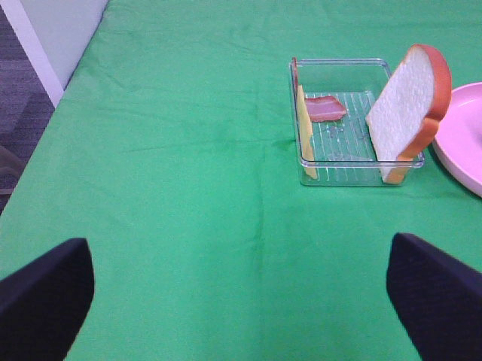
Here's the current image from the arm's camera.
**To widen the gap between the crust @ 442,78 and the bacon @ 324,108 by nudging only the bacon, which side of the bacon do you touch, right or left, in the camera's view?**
right

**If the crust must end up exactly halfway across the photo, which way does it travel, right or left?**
left

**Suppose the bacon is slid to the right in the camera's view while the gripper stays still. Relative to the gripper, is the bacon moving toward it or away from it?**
away from it

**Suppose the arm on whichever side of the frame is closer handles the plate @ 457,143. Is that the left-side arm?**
no

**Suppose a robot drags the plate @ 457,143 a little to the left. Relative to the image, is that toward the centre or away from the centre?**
toward the centre

